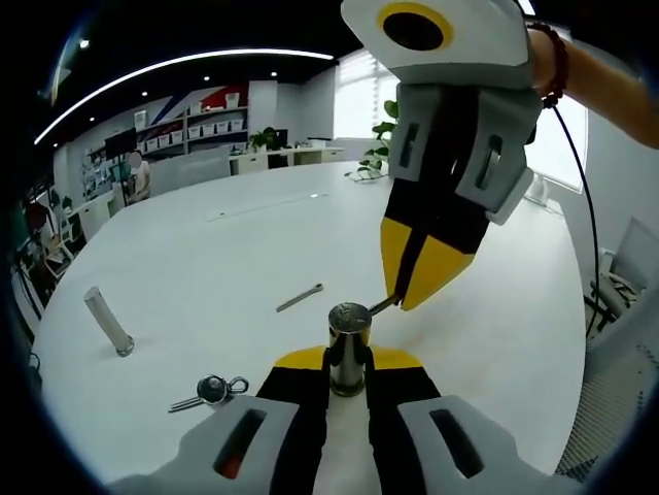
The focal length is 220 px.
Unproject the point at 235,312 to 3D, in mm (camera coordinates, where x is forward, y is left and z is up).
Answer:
(174, 98, -55)

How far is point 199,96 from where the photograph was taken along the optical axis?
321.6 cm

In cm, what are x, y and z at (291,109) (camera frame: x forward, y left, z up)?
(443.1, 128.3, 348.5)

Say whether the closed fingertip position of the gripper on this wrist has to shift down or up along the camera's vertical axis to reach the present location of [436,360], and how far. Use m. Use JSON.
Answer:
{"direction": "down", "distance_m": 0.022}

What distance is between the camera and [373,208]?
1.429 feet

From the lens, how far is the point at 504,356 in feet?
0.424

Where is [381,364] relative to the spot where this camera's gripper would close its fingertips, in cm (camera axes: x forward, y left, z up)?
(-3.1, -1.3, 1.0)

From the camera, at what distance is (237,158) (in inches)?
94.15

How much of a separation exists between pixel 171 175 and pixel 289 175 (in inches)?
23.60

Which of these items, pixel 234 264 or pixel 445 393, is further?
pixel 234 264

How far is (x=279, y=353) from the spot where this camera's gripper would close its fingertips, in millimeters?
59

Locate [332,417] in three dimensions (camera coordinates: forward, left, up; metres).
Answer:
(0.102, 0.007, -0.098)

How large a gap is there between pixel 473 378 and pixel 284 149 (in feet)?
12.110

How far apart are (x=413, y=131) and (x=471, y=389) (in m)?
0.169

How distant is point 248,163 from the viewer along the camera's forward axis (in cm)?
244.4

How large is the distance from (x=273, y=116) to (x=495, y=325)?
18.309ft

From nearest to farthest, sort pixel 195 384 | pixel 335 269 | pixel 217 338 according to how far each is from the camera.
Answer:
pixel 195 384, pixel 217 338, pixel 335 269

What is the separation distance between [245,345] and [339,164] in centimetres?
109.4

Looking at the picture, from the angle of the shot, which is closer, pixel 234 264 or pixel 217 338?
pixel 217 338

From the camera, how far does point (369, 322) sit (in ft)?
0.314

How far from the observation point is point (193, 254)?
0.851 ft

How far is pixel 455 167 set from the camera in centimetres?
9.0

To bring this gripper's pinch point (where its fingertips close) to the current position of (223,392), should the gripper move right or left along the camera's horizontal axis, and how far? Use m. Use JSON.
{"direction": "left", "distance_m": 0.046}

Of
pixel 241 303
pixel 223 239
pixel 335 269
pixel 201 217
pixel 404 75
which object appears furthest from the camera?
pixel 201 217

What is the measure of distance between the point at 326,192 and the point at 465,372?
502mm

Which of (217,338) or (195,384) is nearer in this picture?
(195,384)

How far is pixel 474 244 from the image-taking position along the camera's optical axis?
84 mm
